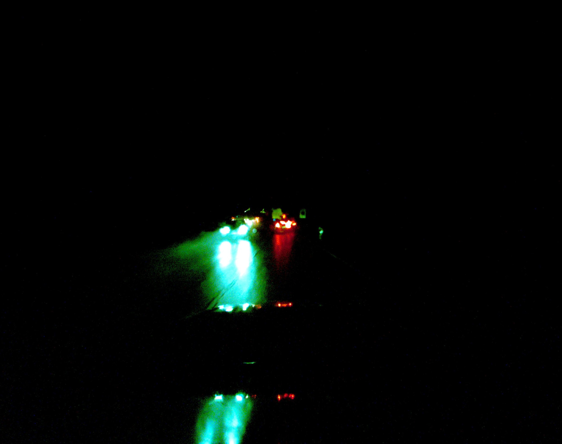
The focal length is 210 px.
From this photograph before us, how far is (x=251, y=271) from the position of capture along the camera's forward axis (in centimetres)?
650

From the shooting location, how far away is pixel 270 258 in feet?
27.9

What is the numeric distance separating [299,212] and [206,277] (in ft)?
101

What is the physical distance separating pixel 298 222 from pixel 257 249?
82.3ft

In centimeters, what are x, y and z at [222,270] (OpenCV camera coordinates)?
(-199, 156, 666)

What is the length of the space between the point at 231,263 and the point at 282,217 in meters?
64.5

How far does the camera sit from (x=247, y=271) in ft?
21.1

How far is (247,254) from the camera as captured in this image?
972 centimetres

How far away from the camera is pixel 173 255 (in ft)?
32.9

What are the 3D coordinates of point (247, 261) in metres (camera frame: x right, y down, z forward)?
(-1.47, 1.55, 8.15)

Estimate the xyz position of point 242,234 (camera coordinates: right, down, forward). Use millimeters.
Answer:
(-4055, 1294, 20201)

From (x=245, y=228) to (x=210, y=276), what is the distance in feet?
47.6

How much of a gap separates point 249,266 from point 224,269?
2.71ft

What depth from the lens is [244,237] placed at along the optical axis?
66.0ft

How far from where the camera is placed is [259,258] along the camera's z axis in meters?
8.58

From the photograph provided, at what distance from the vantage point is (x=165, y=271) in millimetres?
6857

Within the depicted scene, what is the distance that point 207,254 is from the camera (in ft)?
33.0
